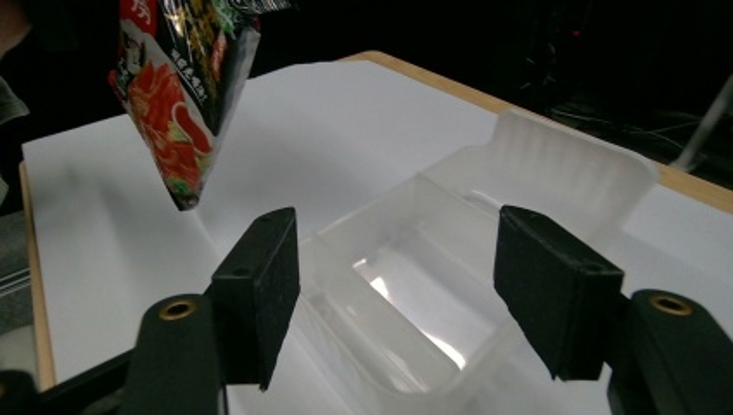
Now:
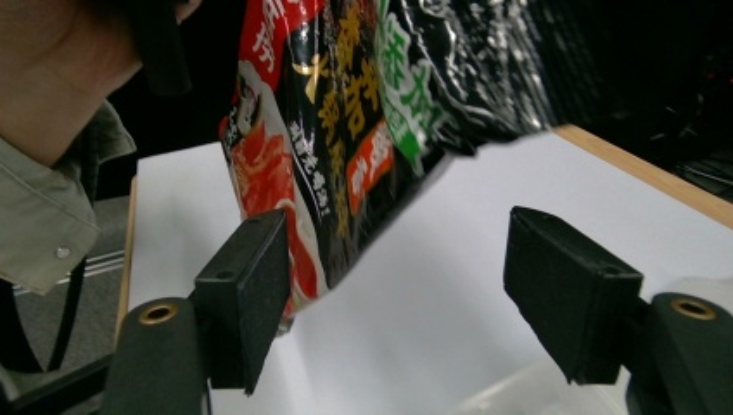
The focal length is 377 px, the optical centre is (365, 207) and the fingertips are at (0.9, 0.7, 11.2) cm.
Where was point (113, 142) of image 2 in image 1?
[6, 106]
